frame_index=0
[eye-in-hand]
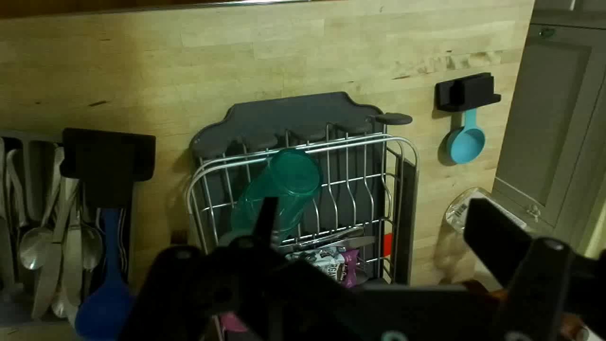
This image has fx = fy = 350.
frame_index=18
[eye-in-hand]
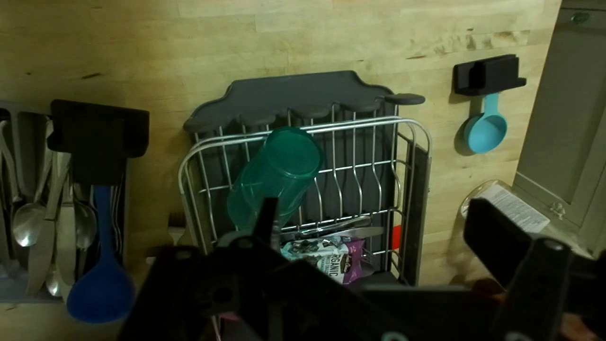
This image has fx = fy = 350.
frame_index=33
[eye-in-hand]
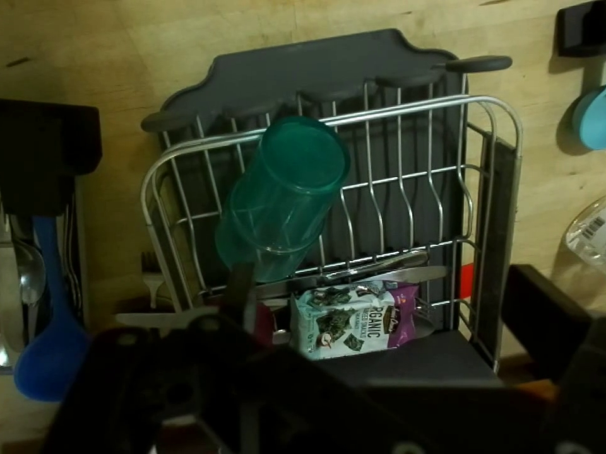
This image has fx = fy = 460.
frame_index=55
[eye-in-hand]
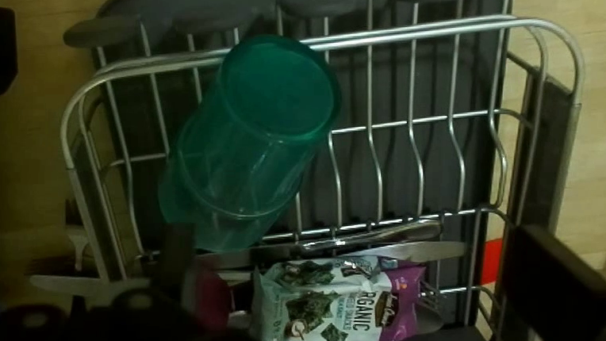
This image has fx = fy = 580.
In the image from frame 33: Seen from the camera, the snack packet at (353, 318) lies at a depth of 19.4 inches.
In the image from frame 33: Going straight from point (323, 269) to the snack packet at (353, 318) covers 2.4 inches.
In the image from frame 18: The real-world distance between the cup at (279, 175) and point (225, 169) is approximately 5.9 inches.
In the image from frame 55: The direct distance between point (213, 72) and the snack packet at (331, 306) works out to 8.1 inches.
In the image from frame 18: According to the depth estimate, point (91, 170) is 15.9 inches from the camera.
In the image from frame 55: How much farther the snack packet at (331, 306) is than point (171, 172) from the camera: 4.2 inches.
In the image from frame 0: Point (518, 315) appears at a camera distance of 3.0 inches.
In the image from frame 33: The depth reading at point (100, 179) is 18.6 inches.
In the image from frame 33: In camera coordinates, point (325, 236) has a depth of 19.5 inches.
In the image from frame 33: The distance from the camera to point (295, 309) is 19.0 inches.
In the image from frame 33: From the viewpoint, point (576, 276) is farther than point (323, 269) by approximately 6.0 inches.
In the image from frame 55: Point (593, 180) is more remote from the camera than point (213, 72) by 6.7 inches.
